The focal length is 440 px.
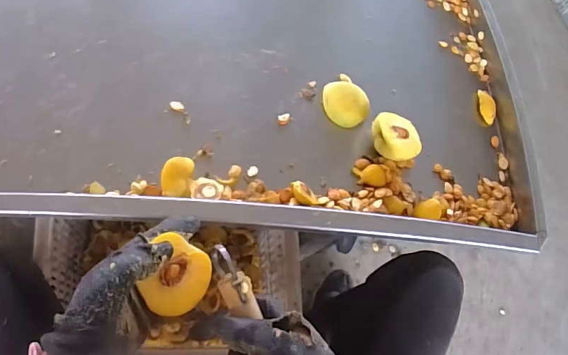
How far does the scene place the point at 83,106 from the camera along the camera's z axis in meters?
0.468

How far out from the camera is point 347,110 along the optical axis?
1.687 feet

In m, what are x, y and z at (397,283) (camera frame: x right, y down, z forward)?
(0.131, 0.111, 0.471)

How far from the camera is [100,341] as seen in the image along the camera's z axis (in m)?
0.276

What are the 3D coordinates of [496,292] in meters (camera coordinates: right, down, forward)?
(0.536, 0.239, 0.955)

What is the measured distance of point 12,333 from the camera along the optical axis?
1.116ft

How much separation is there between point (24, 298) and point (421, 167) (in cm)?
48.6

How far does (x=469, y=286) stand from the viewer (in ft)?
3.059

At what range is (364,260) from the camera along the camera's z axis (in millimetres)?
893

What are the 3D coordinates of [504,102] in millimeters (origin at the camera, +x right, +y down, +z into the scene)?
(338, -126, 595)

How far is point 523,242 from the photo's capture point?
0.495 metres

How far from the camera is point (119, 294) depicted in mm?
287

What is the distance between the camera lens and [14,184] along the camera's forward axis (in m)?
0.419
